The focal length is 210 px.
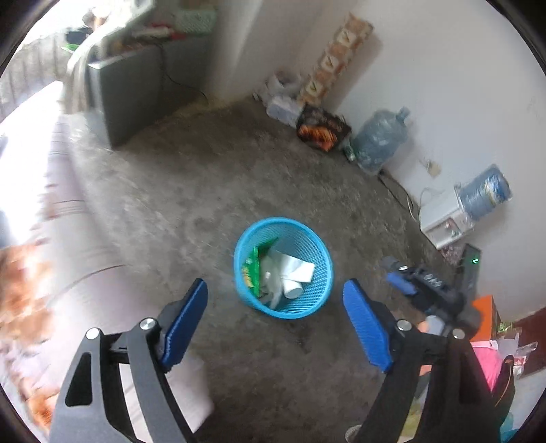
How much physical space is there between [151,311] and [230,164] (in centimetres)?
62.5

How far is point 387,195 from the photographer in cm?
119.5

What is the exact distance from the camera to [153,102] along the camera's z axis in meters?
0.691

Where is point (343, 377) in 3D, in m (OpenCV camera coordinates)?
(0.263, 0.535, 0.589)

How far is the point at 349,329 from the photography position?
2.253ft

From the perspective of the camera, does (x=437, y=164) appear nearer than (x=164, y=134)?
No

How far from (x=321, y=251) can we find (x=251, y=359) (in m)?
0.378

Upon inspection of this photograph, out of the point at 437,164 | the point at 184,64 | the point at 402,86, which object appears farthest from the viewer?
the point at 437,164

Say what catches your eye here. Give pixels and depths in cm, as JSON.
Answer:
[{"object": "grey cabinet", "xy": [126, 92], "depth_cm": 52.6}, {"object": "white cup", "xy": [294, 290], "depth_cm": 53.2}, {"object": "blue basket", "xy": [319, 290], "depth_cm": 48.6}, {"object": "green packet", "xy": [252, 269], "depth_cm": 51.2}, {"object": "grey concrete floor", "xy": [191, 177], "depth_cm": 73.4}, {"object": "white dispenser", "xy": [444, 222], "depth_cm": 106.9}]

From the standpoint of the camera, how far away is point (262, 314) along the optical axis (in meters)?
0.614

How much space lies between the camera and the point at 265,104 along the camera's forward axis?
3.709ft

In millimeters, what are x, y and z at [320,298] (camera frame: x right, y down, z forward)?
(117, 159, 462)

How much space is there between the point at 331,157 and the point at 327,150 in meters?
0.060

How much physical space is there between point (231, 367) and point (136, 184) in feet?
2.266

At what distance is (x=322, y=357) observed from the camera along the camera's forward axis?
606mm

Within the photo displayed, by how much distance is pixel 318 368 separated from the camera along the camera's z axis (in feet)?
1.913

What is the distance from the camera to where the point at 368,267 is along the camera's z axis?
0.855 meters

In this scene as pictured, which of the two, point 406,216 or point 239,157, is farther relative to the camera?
point 406,216
